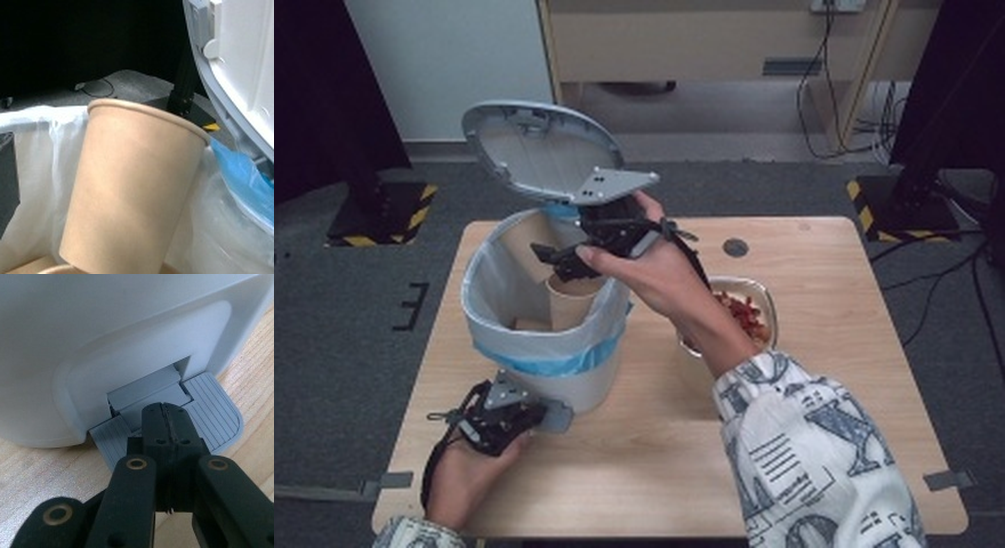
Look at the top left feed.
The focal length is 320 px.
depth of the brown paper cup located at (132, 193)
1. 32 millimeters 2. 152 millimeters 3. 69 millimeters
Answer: 2. 152 millimeters
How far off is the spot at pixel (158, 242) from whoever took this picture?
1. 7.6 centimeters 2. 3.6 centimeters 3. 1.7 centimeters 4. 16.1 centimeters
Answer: 4. 16.1 centimeters
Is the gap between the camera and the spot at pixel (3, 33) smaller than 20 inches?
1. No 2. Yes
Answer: 1. No
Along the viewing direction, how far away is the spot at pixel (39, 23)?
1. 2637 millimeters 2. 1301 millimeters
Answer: 2. 1301 millimeters
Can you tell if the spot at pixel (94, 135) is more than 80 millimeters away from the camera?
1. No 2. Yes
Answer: 2. Yes
